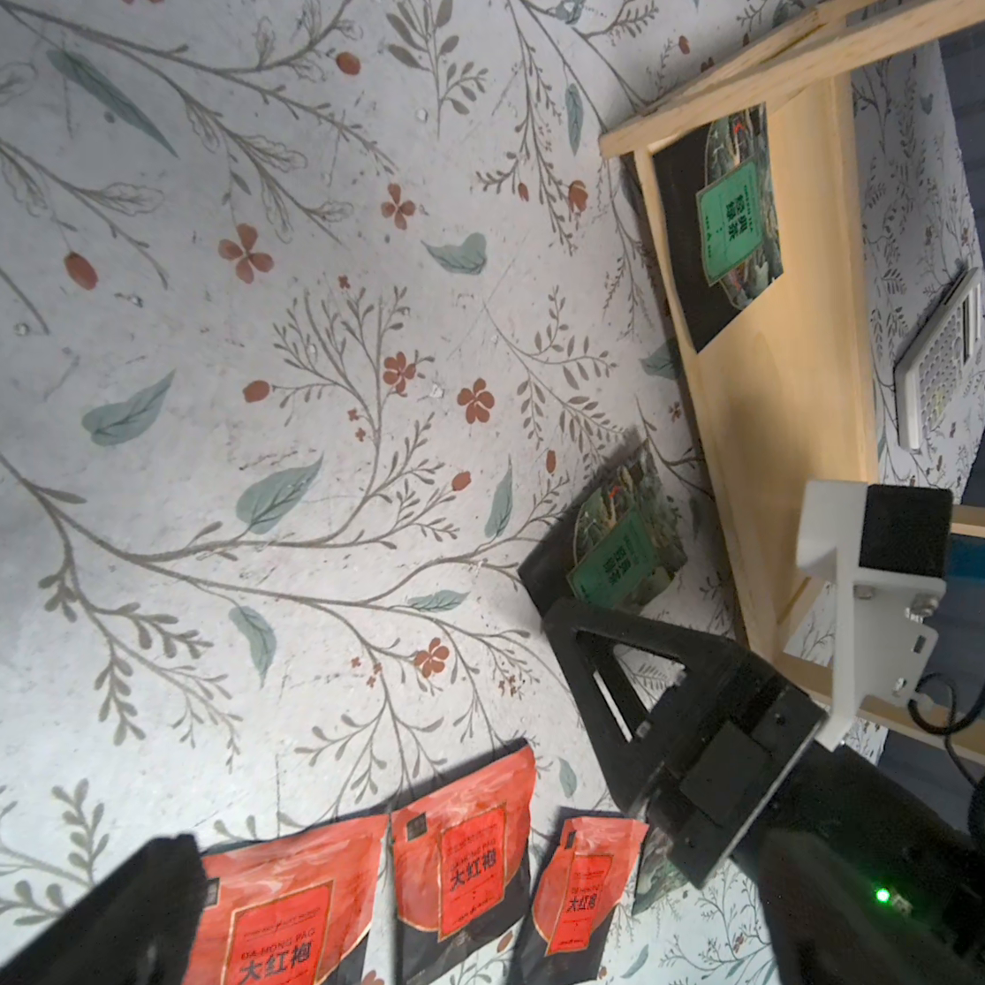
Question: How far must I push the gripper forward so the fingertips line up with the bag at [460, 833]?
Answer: About 111 mm

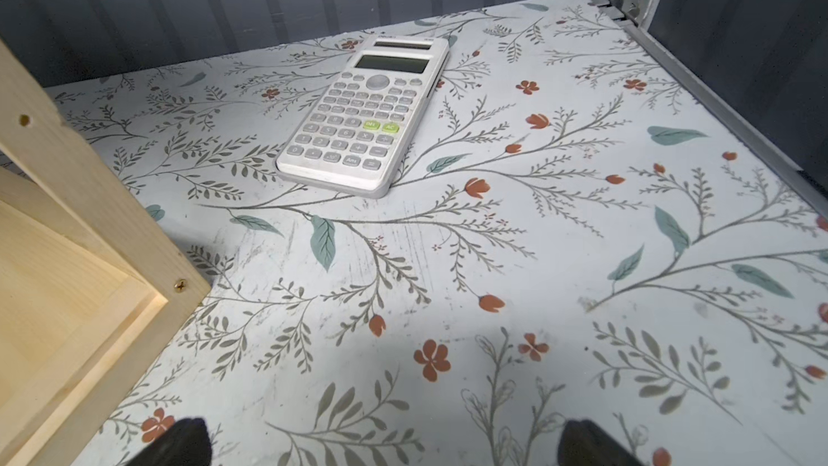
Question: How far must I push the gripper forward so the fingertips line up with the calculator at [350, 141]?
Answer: About 192 mm

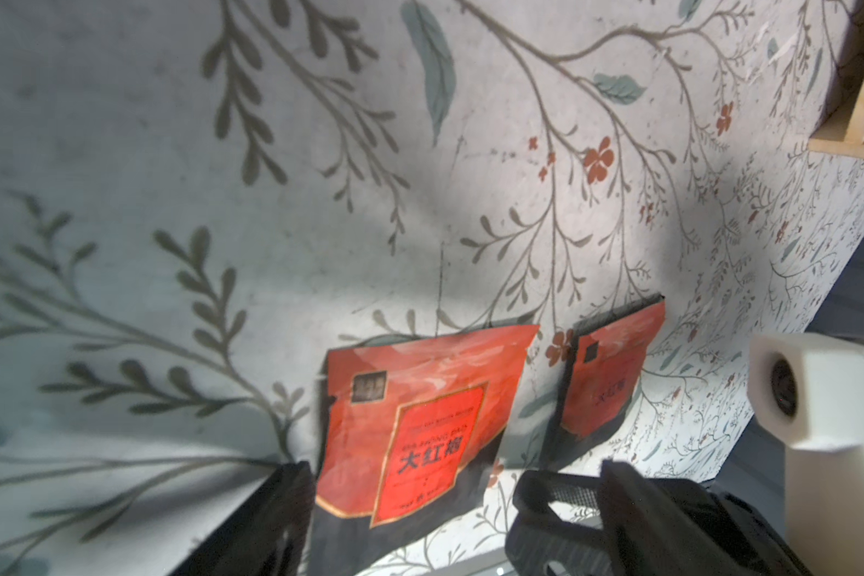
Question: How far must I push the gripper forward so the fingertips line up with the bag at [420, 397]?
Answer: About 24 mm

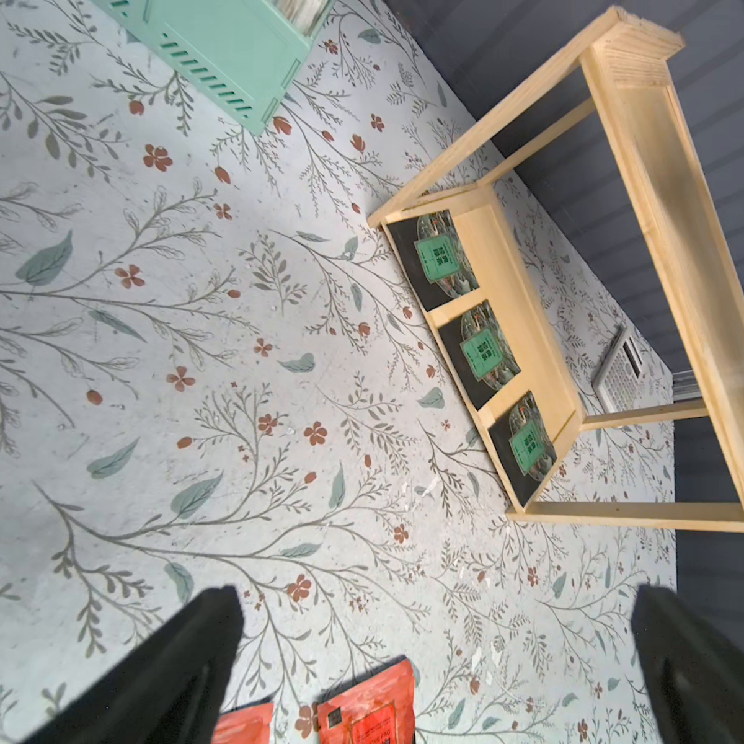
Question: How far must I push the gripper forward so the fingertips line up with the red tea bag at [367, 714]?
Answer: About 93 mm

